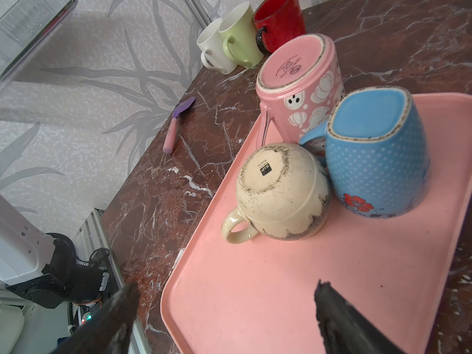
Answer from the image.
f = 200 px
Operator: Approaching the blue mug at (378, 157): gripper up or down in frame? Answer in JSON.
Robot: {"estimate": "up"}
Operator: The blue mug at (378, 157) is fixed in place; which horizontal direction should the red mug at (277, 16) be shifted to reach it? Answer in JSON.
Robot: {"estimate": "right"}
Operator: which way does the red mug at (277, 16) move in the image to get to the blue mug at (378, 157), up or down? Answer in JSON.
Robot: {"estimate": "down"}
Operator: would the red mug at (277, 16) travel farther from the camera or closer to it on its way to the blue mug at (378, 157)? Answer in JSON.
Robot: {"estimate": "closer"}
